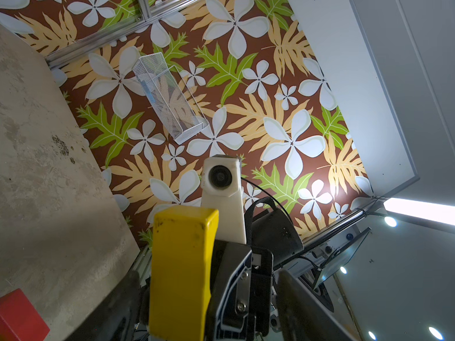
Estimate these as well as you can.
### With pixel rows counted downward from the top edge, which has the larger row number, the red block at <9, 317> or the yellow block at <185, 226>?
the red block

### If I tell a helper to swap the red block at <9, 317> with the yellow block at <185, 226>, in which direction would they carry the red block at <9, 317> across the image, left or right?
right

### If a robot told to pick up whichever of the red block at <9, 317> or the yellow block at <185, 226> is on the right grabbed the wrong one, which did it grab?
the red block

